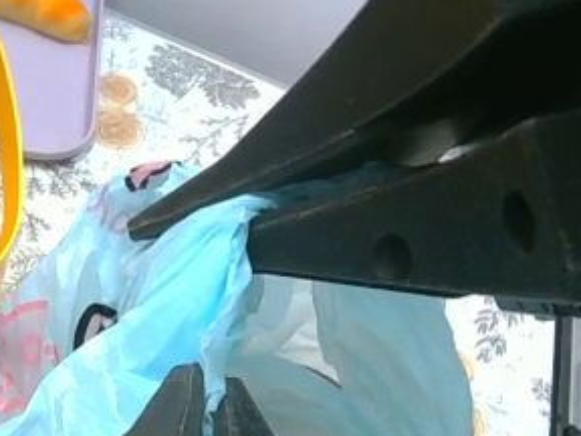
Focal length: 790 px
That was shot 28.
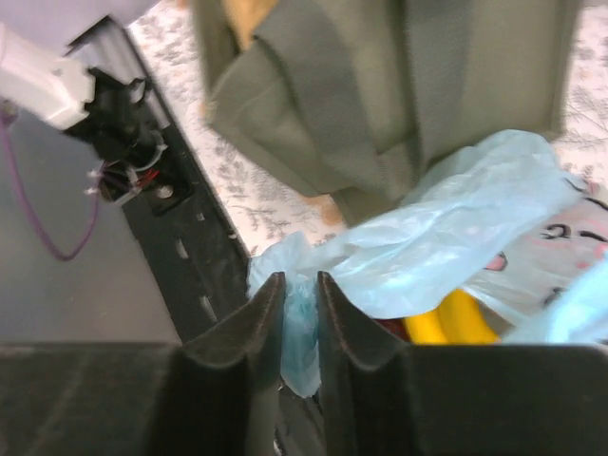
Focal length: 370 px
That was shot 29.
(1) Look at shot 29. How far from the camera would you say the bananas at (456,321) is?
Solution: Maybe 332 mm.
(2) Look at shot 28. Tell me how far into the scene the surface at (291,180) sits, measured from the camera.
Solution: I'd say 155 mm.
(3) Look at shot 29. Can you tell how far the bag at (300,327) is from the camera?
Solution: Depth: 127 mm.
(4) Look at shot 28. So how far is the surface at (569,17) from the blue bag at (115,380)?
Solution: Approximately 97 mm.
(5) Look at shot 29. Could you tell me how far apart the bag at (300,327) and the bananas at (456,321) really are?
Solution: That's roughly 251 mm.
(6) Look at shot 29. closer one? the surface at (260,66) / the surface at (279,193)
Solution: The nearer one is the surface at (260,66).
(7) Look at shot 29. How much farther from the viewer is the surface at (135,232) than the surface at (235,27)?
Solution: That's about 275 mm.
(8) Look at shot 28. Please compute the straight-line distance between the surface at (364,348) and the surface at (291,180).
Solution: Roughly 63 mm.
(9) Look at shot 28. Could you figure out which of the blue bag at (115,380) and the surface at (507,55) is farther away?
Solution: The blue bag at (115,380) is further away.
